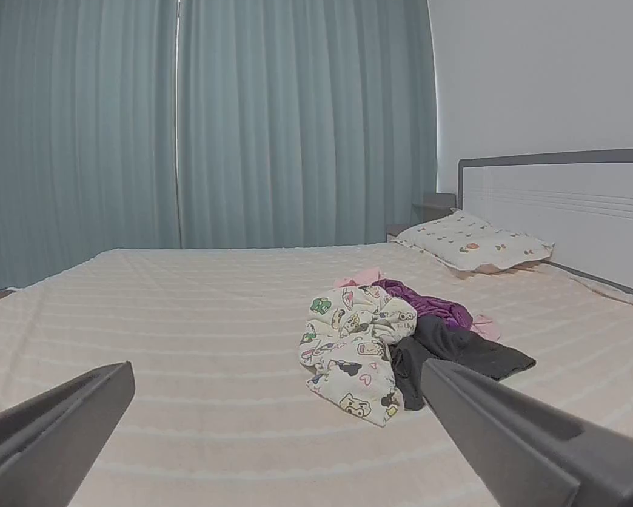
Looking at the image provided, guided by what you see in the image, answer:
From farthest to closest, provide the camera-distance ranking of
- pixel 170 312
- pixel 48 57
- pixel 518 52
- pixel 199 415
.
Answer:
pixel 48 57
pixel 518 52
pixel 170 312
pixel 199 415

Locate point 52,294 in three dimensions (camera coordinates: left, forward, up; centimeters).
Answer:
(86.7, 83.5, -16.3)

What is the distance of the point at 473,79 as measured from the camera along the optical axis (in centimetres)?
150.6

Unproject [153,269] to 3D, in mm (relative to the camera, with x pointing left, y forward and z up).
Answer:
(670, 1199, -79)

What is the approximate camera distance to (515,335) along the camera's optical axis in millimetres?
688

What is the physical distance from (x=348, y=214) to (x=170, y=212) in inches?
44.76

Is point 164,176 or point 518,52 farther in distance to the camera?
point 164,176

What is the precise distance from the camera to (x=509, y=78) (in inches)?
48.87

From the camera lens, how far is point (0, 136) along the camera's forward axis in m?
1.473

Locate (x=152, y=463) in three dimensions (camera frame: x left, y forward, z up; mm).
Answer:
(204, 343, -284)

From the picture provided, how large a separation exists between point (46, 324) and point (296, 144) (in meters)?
1.609

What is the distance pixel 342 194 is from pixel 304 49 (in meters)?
0.961

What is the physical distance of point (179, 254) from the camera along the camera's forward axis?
4.826 feet

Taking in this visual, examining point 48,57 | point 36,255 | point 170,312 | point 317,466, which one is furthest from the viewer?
point 36,255

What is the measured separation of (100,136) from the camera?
164.1cm

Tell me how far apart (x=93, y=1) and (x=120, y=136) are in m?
1.031

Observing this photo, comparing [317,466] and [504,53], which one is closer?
[317,466]

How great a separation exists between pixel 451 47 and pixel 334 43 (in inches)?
28.81

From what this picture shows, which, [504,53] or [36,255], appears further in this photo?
[36,255]

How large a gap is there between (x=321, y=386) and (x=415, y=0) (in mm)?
2383

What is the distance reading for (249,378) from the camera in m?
0.561

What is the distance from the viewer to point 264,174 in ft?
6.146

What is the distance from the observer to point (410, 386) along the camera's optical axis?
0.523m
